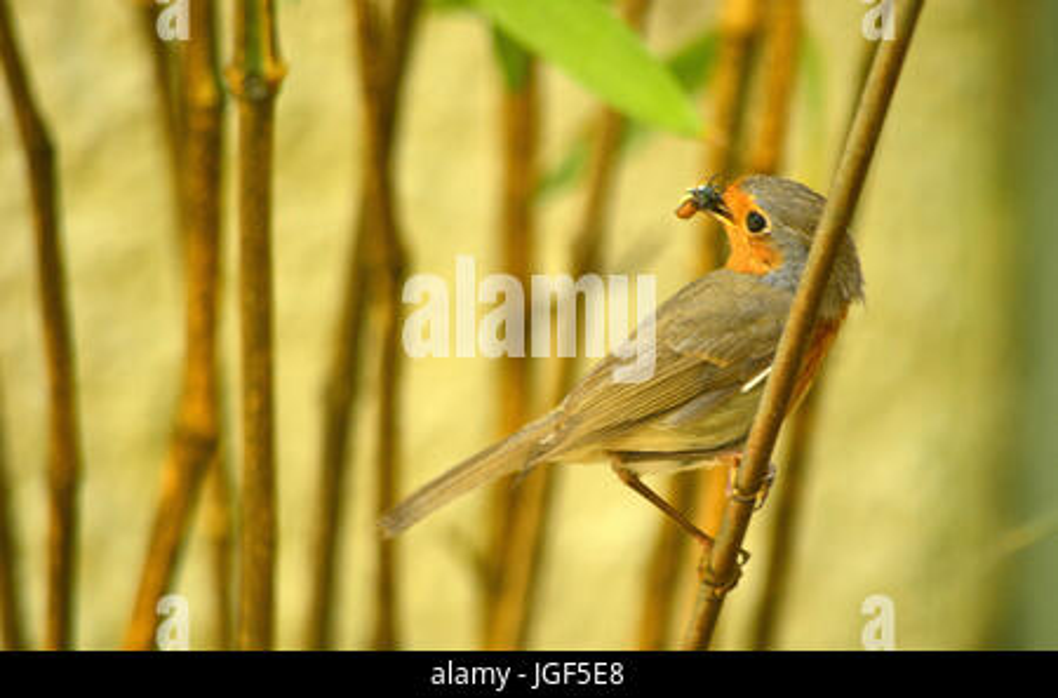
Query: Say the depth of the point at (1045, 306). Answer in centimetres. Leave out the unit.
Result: 73.7
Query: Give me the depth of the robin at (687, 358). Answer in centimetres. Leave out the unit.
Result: 50.3
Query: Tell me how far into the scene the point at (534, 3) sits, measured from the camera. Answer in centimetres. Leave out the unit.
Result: 50.1
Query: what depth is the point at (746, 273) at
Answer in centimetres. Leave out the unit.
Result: 46.9
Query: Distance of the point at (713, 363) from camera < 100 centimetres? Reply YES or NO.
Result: YES.
